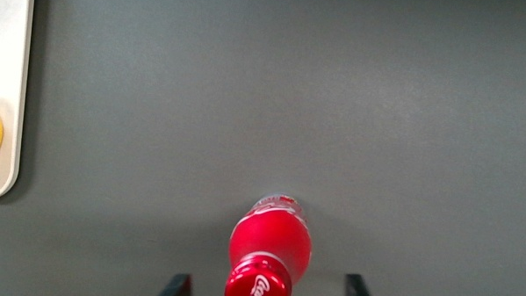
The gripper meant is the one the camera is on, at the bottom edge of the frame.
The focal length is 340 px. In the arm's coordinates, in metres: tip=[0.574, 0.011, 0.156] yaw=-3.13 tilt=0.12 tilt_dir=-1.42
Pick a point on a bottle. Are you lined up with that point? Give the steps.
Bottle: pixel (270, 248)
Where the gripper would land: (263, 286)
Gap right in the picture ≈ 0.003 m
Gap up in the picture ≈ 0.015 m
Picture right, in the arm's axes = (cos(yaw), sin(yaw)) = (cos(-3.13), sin(-3.13)) = (-1.000, -0.012)
Picture up, in the arm's axes = (-sin(yaw), cos(yaw)) = (0.012, -1.000)
Move = gap right × picture right + gap up × picture up = 0.003 × (-1.000, -0.012) + 0.015 × (0.012, -1.000) = (-0.003, -0.015) m
Goal = tip + move = (0.574, 0.011) + (-0.003, -0.015) = (0.571, -0.004) m
Length of the move = √((-0.003)² + (-0.015)²) = 0.015 m
Lined up (within 0.02 m)? 0.015 < 0.02, so yes
